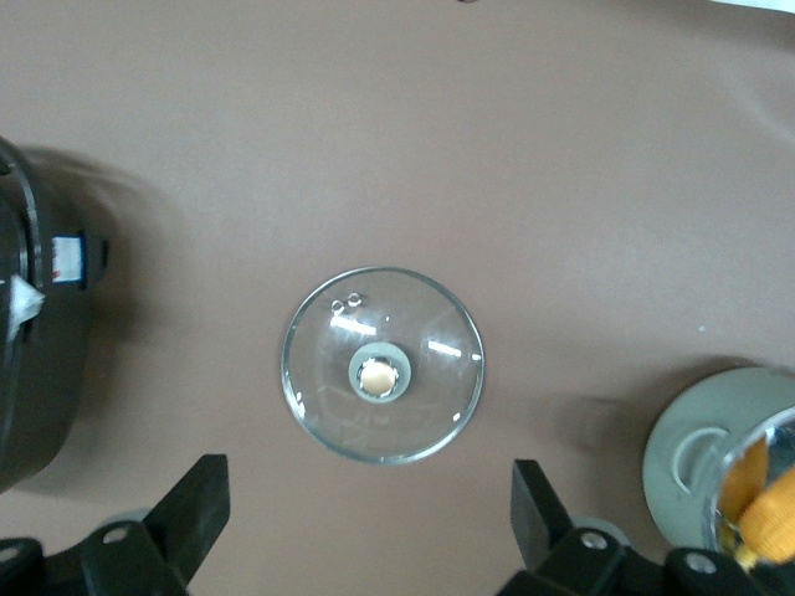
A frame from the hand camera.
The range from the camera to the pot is 47.2 cm.
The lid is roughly 24.2 cm across.
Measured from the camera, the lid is 58.0 cm away.
